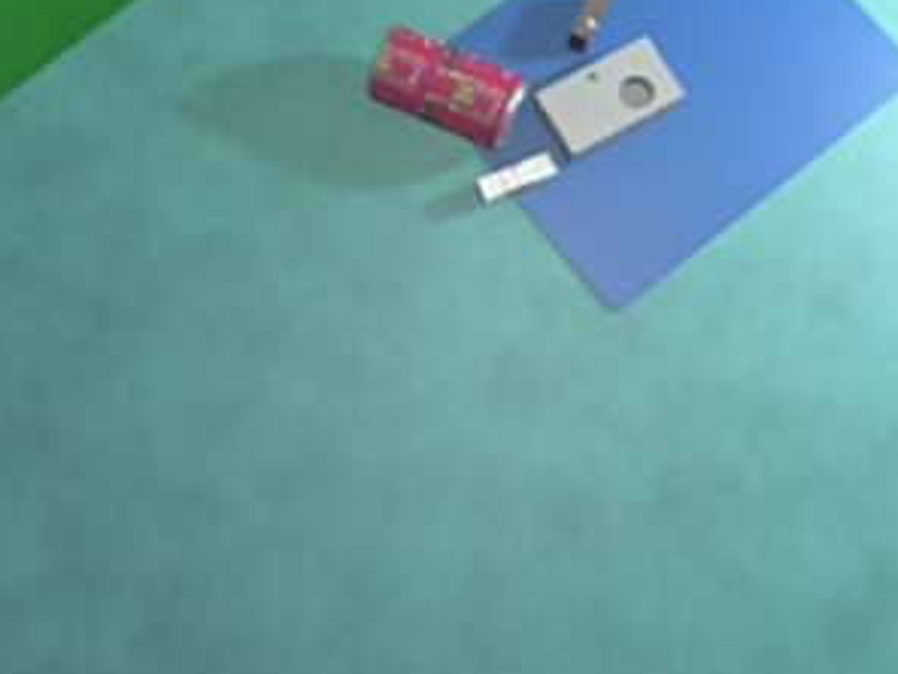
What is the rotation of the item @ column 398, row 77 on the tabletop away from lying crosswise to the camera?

24°

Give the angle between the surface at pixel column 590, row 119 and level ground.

1°

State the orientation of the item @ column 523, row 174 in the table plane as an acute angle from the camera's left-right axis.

23°

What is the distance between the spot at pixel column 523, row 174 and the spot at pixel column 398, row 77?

5.1 inches

